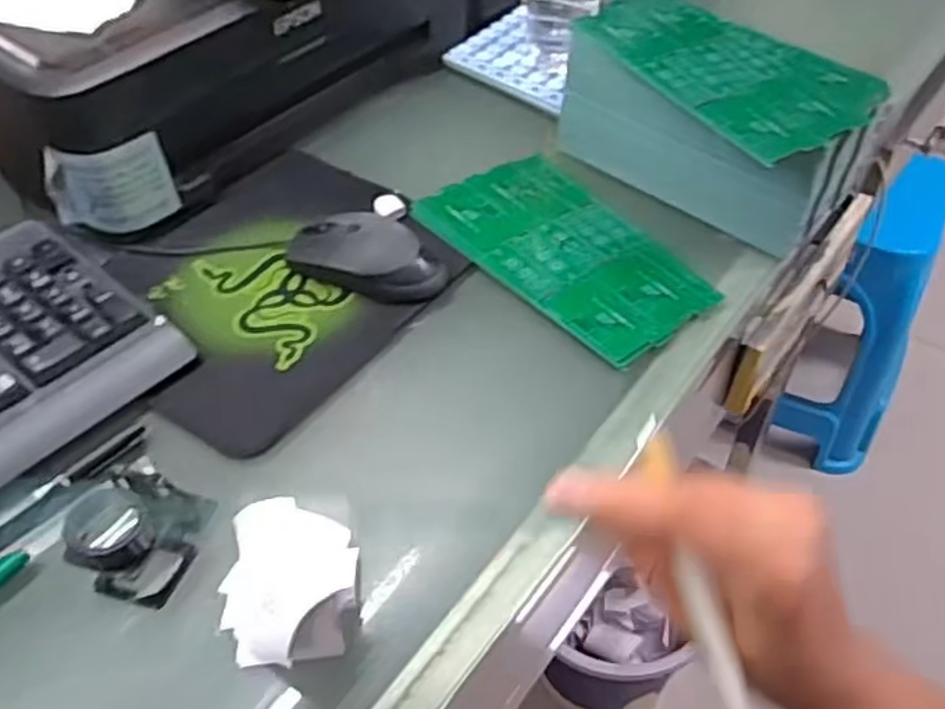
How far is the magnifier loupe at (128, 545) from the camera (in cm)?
41.3
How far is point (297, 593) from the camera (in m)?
0.407
